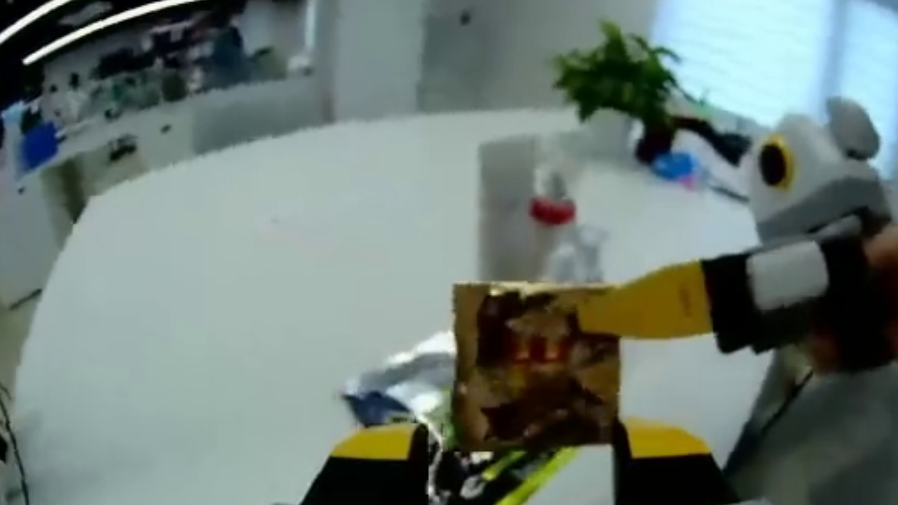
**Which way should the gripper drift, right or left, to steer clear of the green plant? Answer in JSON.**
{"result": "left"}

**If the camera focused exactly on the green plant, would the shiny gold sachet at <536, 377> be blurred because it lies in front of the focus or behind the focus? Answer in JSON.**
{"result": "in front of the focus"}

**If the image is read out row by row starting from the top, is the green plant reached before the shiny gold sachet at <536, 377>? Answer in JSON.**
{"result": "yes"}

